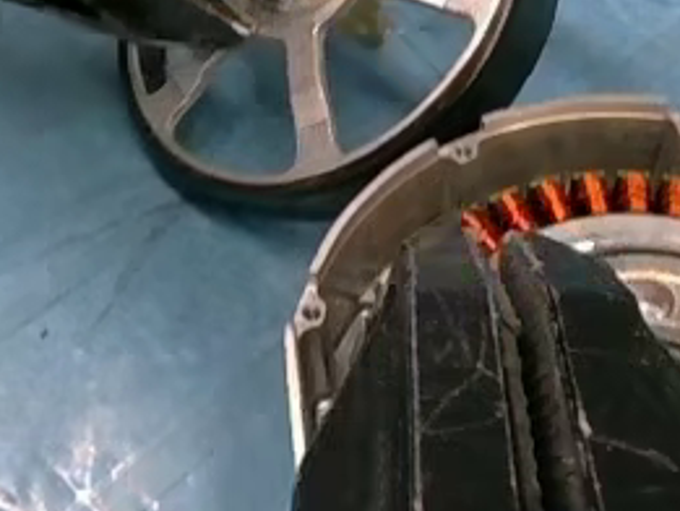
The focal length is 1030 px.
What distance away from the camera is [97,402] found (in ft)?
0.545

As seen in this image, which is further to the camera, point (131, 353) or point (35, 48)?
point (35, 48)

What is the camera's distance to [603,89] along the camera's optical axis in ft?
0.650

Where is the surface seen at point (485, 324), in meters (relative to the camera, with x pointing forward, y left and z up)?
(0.079, -0.011, -0.005)

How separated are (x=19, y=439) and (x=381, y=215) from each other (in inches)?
2.69

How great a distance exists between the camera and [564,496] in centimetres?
6.5

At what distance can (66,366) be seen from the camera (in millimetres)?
170

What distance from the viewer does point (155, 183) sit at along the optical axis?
0.191m

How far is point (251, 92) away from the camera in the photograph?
0.668ft

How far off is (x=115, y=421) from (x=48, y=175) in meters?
0.054

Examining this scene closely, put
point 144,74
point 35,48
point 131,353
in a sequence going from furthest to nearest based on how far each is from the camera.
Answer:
1. point 35,48
2. point 144,74
3. point 131,353

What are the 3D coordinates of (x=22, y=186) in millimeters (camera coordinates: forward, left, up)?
(193, 59, 13)

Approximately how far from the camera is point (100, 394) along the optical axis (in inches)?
6.58

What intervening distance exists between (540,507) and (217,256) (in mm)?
120

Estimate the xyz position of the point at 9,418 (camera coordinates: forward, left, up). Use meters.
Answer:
(0.166, 0.052, -0.025)

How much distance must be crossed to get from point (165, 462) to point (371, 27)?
0.089 m

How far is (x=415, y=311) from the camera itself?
0.080 meters

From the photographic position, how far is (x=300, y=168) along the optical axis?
169 mm

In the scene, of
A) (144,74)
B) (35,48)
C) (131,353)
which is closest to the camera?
(131,353)

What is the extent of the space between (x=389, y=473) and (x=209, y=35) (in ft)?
0.372

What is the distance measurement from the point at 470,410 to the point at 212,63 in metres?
0.136

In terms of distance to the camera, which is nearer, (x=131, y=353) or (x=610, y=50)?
(x=131, y=353)

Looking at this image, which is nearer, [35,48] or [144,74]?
[144,74]
